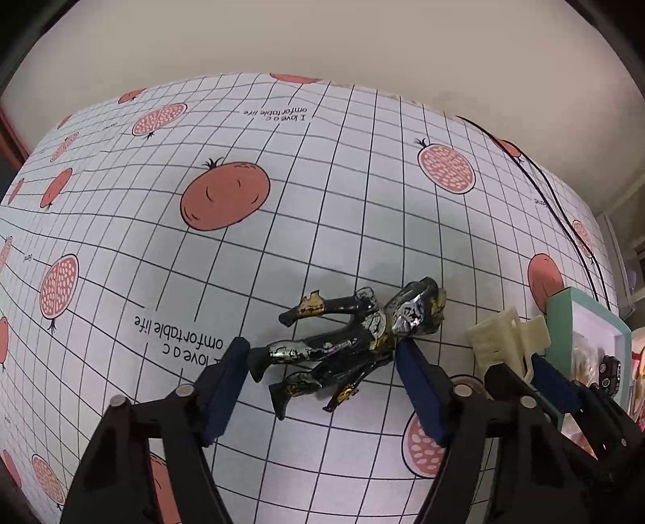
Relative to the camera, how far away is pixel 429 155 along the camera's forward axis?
0.194 meters

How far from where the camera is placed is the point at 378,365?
110 mm

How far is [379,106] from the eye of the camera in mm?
218

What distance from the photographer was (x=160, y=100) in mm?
215

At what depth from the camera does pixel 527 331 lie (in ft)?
0.372

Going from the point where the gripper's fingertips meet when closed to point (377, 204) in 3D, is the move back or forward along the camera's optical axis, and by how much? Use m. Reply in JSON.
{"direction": "forward", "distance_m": 0.035}

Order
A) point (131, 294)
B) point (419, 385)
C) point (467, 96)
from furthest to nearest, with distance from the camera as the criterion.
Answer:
1. point (467, 96)
2. point (131, 294)
3. point (419, 385)

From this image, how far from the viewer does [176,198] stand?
157 millimetres

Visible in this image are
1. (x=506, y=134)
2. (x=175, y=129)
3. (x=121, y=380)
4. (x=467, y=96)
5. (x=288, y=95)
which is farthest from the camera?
(x=506, y=134)

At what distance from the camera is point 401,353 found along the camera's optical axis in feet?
0.342

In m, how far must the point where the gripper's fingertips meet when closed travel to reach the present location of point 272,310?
0.032

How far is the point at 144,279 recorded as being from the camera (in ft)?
0.435

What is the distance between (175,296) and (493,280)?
0.218 metres

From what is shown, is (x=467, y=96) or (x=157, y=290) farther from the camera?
(x=467, y=96)

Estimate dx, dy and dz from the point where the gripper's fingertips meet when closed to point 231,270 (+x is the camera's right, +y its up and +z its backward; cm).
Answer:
(-5.3, 3.9, -0.9)

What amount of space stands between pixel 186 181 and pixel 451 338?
219 millimetres

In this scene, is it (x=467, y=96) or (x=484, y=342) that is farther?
(x=467, y=96)

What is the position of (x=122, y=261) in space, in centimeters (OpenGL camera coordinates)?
(-14.3, 1.2, -13.5)

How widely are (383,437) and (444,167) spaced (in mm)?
217

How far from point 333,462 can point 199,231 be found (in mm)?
161

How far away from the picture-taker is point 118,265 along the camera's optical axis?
0.440 ft

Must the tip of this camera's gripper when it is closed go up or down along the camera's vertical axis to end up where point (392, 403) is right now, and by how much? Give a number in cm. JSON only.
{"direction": "down", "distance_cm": 3.4}

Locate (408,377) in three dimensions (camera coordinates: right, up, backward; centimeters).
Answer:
(3.7, -4.2, -9.4)

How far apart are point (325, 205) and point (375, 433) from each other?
144 mm

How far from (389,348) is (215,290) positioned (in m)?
0.100

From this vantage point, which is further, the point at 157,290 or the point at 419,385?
the point at 157,290

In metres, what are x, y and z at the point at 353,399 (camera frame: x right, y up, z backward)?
(0.017, -0.065, -0.119)
